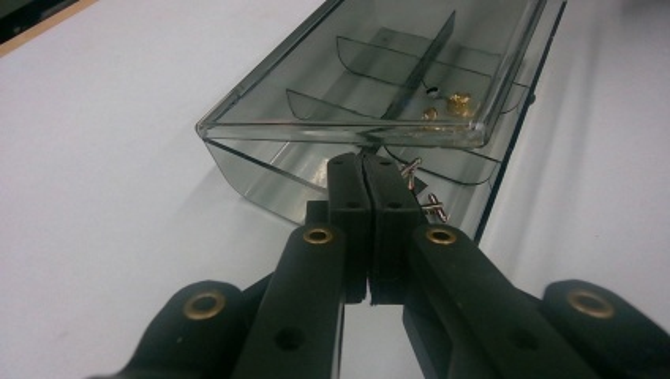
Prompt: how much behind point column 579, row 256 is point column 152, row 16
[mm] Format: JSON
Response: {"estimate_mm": 158}

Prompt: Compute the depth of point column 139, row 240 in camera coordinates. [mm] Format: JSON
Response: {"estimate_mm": 178}

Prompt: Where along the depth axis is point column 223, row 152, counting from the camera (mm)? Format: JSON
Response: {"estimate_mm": 150}

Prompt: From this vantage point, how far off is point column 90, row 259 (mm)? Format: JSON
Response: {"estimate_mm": 173}

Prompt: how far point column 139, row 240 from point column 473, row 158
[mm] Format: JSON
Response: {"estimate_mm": 184}

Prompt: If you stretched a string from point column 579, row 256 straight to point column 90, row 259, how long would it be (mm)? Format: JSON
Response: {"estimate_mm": 236}

